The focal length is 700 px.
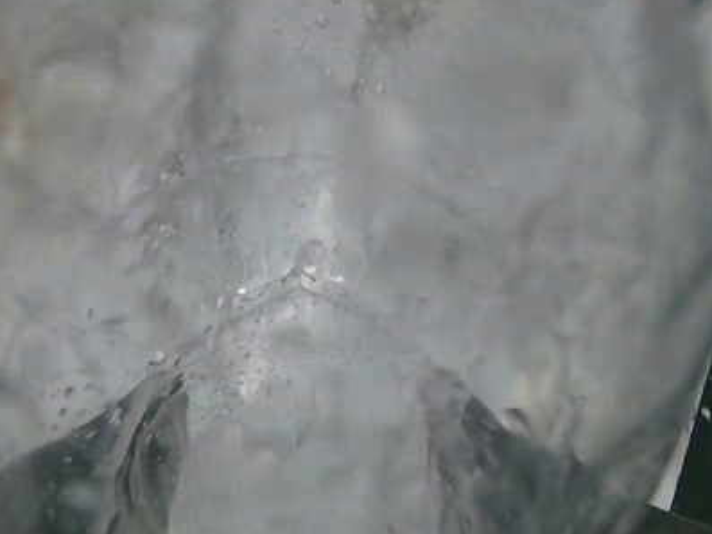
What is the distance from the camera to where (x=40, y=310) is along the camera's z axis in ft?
1.005

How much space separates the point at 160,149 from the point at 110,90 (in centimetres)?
4.1

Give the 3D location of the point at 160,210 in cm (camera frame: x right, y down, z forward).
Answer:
(-9.2, -2.6, 32.9)

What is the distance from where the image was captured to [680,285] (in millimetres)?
323

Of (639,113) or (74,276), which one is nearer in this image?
(74,276)

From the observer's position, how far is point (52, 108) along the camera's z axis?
344 millimetres

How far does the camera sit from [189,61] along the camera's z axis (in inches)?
13.62

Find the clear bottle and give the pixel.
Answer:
(296, 276)

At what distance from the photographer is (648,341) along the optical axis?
0.311m

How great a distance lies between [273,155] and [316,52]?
0.059m

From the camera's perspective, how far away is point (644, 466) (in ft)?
0.961

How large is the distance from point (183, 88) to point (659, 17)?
248 mm

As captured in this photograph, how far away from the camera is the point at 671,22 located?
0.377 meters

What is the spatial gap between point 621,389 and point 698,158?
128 mm

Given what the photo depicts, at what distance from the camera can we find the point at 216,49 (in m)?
0.347

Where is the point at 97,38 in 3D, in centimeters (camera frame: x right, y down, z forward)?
(-12.9, -11.4, 35.1)

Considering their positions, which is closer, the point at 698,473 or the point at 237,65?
the point at 698,473
